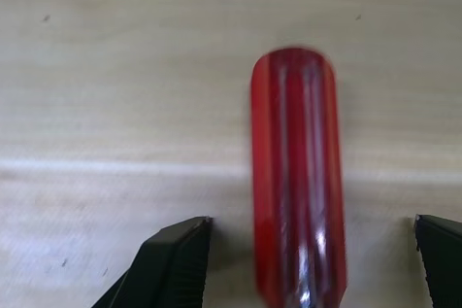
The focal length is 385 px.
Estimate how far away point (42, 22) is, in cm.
11.1
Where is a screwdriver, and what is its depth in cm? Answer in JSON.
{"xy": [299, 250], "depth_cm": 9.0}
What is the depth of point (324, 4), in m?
0.116
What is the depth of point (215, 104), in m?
0.109
